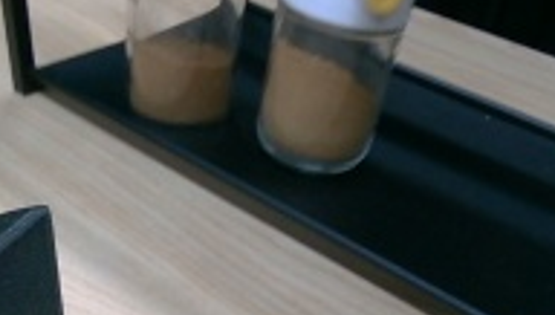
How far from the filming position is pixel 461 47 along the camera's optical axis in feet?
1.670

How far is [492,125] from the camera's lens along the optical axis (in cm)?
38.9

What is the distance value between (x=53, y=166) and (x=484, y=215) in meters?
0.214

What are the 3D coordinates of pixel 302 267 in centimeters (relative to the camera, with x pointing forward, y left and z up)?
(27.3, -1.1, -4.8)

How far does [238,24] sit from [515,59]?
10.86 inches

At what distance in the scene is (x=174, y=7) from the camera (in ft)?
0.992

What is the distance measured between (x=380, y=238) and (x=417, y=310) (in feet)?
0.121

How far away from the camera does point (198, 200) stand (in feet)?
1.002

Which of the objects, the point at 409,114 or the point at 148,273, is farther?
the point at 409,114

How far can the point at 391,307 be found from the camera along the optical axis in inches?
10.12

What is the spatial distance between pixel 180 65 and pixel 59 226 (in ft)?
0.319

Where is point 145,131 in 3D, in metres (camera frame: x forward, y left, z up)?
(0.325, 0.067, 0.013)

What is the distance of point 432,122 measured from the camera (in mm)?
380

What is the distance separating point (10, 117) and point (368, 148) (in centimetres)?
19.4

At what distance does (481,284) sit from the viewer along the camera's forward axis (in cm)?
26.0

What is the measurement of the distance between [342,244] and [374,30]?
9.1 cm

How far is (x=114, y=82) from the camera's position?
369 millimetres

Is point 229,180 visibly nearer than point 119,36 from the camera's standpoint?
Yes

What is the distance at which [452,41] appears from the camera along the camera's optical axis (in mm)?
520

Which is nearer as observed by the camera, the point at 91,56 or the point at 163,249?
the point at 163,249

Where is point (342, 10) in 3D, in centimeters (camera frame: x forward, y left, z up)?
(25.7, -2.7, 6.0)
